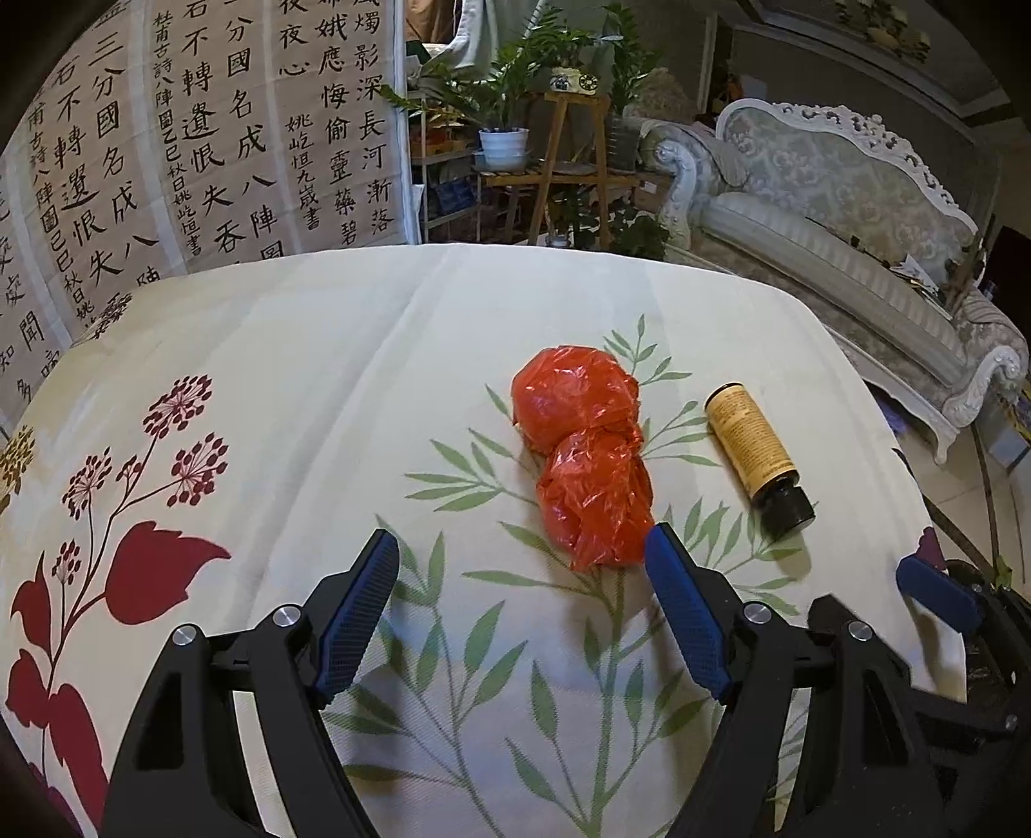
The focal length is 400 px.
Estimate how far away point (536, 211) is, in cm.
109.8
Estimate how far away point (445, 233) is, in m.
1.333
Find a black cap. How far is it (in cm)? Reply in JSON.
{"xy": [785, 510], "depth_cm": 12.4}
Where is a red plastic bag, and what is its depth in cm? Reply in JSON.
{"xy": [574, 399], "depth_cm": 12.1}
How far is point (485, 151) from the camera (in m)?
0.977
